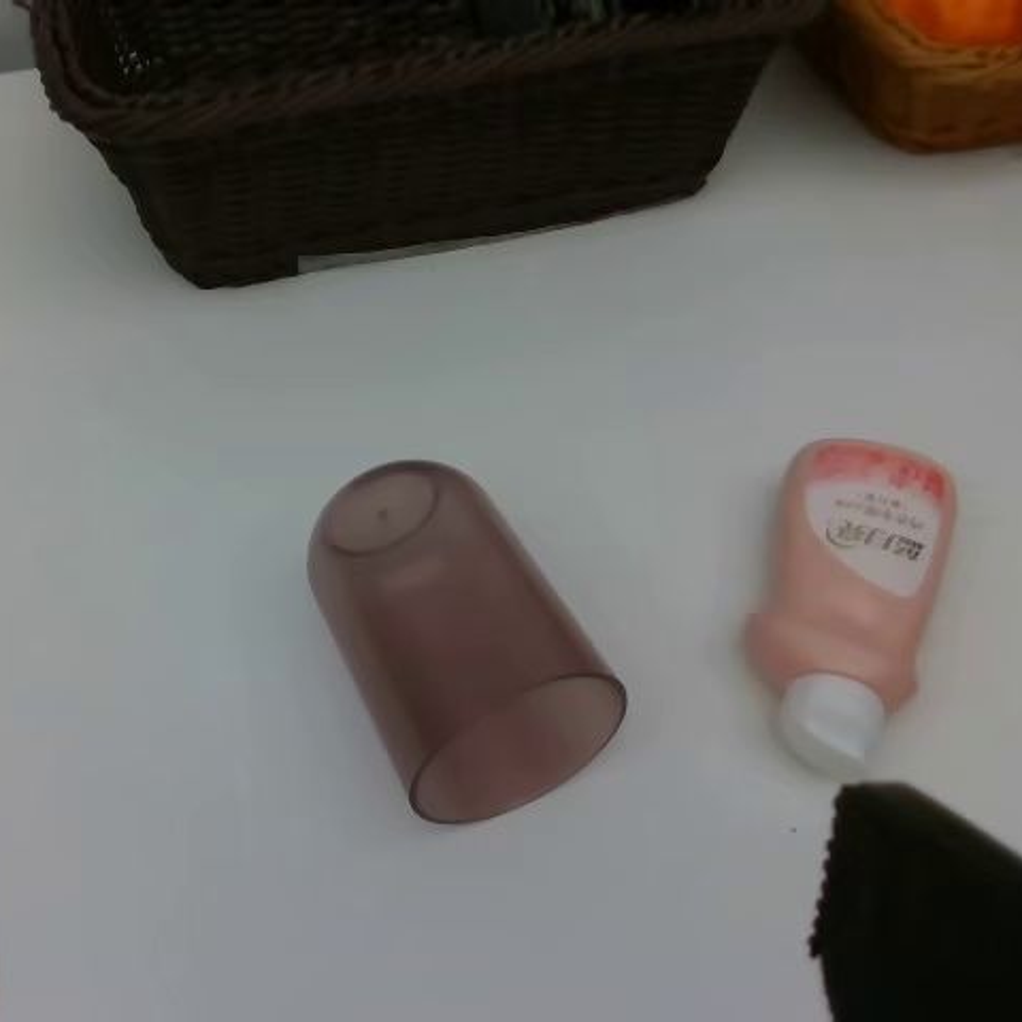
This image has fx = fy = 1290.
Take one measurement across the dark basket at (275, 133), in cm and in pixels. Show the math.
Physical size ≈ 23.6 cm
Opposite edges: (94, 143), (724, 143)
Apparent size = 724 - 94 = 630 px
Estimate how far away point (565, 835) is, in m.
0.355
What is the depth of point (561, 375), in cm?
46.8
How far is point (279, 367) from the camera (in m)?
0.476
